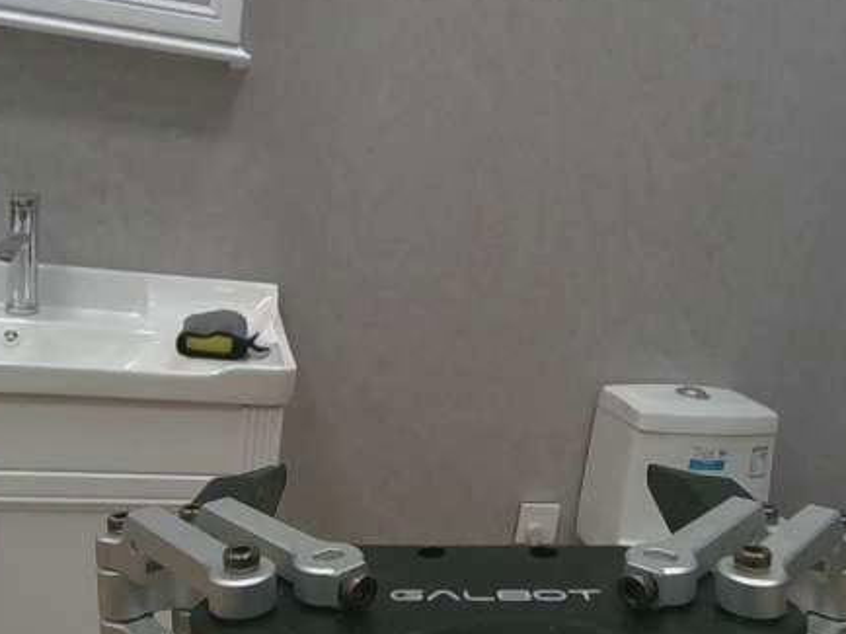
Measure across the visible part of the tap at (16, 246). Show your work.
Actual span ≈ 19.3 cm
Opposite edges: (16, 194), (16, 315)
Span in the image = 315 - 194 = 121 px
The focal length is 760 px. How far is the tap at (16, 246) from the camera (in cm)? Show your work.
Depth = focal length · actual span / span in the image = 760 · 19.3 / 121 = 121.2 cm
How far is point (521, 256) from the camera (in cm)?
150.4
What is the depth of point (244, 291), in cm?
134.7
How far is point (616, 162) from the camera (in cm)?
151.8
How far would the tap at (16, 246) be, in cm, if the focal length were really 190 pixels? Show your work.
Depth = focal length · actual span / span in the image = 190 · 19.3 / 121 = 30.3 cm
